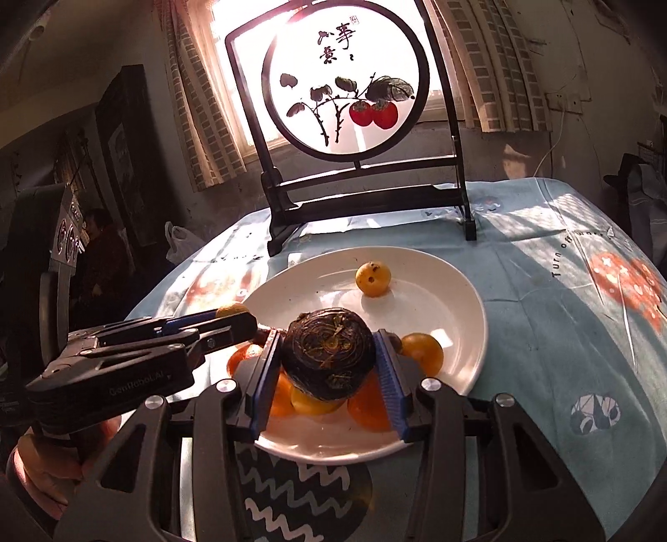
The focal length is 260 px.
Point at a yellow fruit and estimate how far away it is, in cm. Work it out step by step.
Location: (374, 275)
Endpoints: (355, 279), (390, 279)
Apparent span = 390 − 355 = 35 px
Real span ≈ 3.8 cm
Distance from the camera = focal length × real span / apparent span = 260 × 3.8 / 35 = 28.2 cm
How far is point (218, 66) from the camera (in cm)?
88.2
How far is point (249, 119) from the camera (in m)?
0.401
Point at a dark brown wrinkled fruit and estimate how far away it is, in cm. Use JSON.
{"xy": [327, 345], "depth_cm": 10.9}
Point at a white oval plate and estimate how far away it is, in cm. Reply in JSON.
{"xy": [432, 298], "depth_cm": 24.7}
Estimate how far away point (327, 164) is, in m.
1.032
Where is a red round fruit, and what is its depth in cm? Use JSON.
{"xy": [359, 110], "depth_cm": 34.5}
